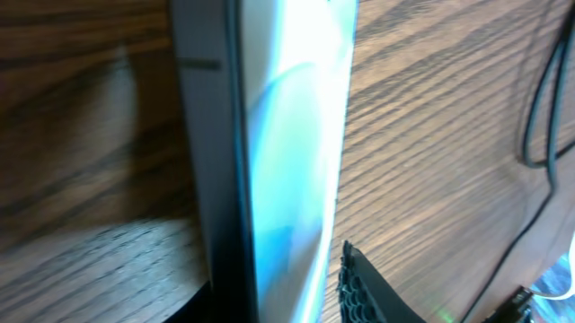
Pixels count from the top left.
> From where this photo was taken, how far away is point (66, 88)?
2.6 inches
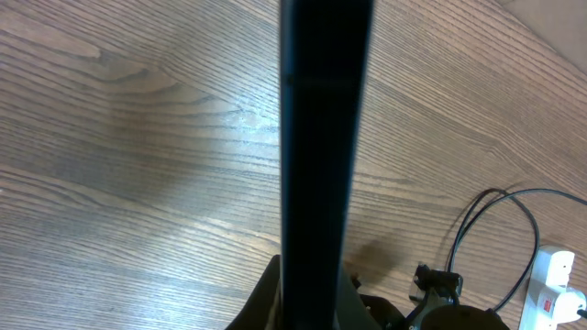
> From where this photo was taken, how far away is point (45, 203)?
10.6 inches
